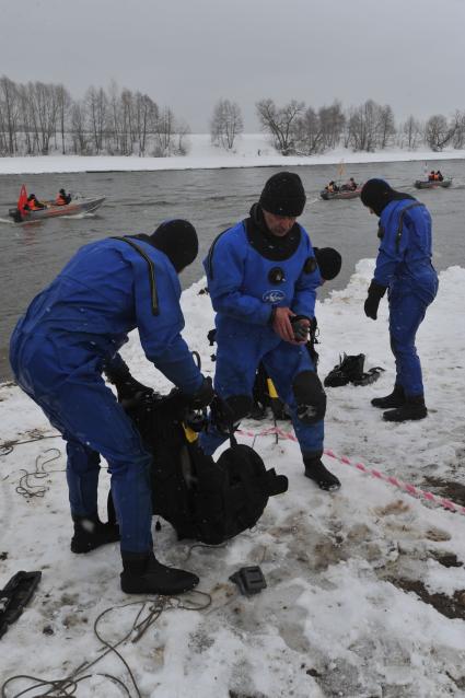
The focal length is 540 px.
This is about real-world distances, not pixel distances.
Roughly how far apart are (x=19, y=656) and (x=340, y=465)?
2284 mm

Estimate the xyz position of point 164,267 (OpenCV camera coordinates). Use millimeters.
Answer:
(-300, -360, 2387)

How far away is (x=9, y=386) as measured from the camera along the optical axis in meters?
5.64

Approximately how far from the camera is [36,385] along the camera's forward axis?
7.69ft

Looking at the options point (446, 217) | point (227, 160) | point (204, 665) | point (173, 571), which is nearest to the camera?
point (204, 665)

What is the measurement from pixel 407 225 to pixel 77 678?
363 centimetres

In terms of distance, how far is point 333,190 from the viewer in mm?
27328

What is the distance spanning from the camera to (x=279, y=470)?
148 inches

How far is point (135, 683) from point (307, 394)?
70.2 inches

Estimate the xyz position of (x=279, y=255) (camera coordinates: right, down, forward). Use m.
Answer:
(0.28, -0.56, 3.22)

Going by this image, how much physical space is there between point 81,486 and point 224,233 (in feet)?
5.44

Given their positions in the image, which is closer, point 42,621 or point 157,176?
point 42,621

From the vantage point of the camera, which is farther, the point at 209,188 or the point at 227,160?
the point at 227,160

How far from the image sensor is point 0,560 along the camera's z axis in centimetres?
288

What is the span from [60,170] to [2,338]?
52621 mm

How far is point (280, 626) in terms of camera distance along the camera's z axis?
95.0 inches

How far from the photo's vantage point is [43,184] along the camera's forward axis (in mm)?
40625

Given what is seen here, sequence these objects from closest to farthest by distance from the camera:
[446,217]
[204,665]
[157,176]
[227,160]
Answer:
[204,665] → [446,217] → [157,176] → [227,160]

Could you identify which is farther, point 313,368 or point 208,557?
point 313,368

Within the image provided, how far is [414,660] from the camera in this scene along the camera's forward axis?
87.4 inches

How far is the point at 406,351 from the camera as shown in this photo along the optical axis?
4.45 metres

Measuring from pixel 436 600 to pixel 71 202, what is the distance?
74.0 ft

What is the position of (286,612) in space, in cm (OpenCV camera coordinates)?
(25, 121, 249)
